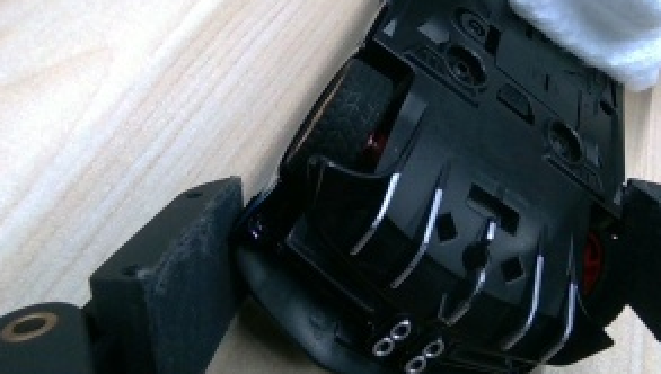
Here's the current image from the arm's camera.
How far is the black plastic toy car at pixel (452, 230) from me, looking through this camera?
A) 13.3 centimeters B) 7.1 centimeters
B
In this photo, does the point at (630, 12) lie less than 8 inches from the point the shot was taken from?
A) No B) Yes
B
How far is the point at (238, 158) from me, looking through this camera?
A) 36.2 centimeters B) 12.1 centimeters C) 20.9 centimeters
B
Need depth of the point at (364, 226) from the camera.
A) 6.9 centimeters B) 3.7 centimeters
A
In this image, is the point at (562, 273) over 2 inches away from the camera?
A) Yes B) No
A
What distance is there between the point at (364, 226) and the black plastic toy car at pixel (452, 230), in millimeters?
13 millimeters
